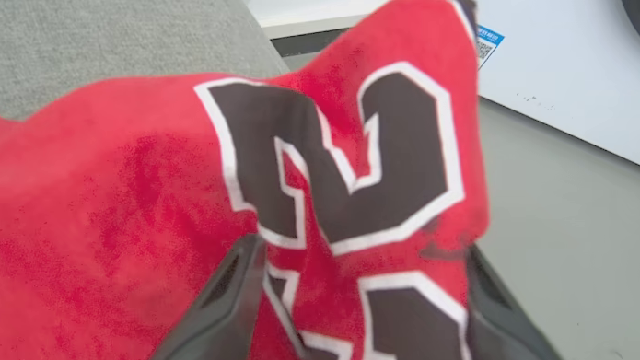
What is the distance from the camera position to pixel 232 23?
0.24m

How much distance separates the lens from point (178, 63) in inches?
7.73

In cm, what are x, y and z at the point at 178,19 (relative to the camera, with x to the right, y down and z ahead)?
(-6.4, -7.3, 21.6)

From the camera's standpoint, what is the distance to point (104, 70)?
18.0 cm

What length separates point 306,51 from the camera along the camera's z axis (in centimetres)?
73.7

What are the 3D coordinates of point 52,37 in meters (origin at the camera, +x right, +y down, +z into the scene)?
(-0.102, -0.054, 0.182)

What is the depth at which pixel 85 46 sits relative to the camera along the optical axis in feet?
0.60

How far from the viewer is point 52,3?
19.3cm

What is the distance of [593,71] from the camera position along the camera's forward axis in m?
0.69

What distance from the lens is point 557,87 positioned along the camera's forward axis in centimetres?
70.2

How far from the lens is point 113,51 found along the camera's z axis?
0.616 ft
